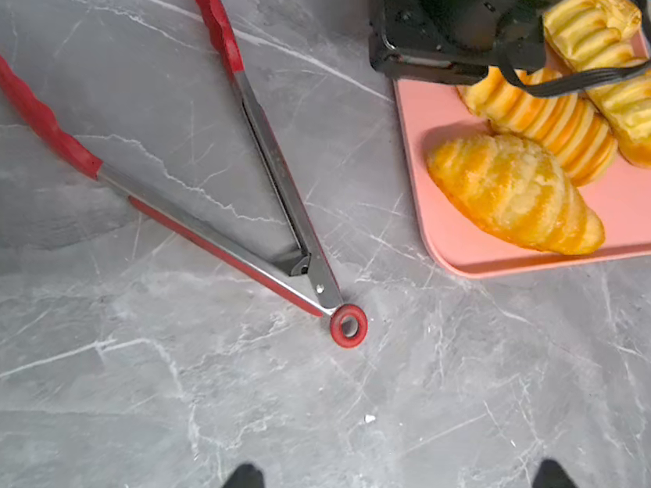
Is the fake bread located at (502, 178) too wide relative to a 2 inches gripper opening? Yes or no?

yes

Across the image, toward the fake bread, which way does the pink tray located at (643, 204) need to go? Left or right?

left

